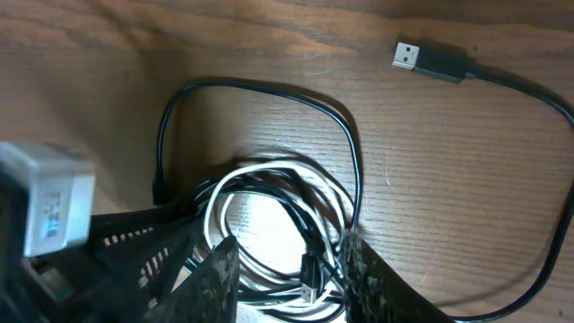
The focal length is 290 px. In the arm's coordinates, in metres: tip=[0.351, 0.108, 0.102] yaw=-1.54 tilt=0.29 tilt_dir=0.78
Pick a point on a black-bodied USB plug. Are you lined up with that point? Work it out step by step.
Black-bodied USB plug: pixel (408, 54)
Going straight down, the gripper lands at: (317, 177)
Error right in the picture ~ 0.051 m
Error up in the picture ~ 0.078 m
Picture right, in the arm's axes = (cos(yaw), sin(yaw)) = (cos(-1.54), sin(-1.54)) = (0.031, -1.000)
Picture up, in the arm's axes = (-sin(yaw), cos(yaw)) = (1.000, 0.031)
Move = error right * picture right + error up * picture up = 0.051 * (0.031, -1.000) + 0.078 * (1.000, 0.031) = (0.080, -0.049) m
Target = tip + move = (0.351, 0.108) + (0.080, -0.049) = (0.431, 0.059) m
Distance to move = sqrt(0.080**2 + (-0.049)**2) = 0.094 m
Lined up (within 0.02 m)? 0.094 >= 0.02, so no
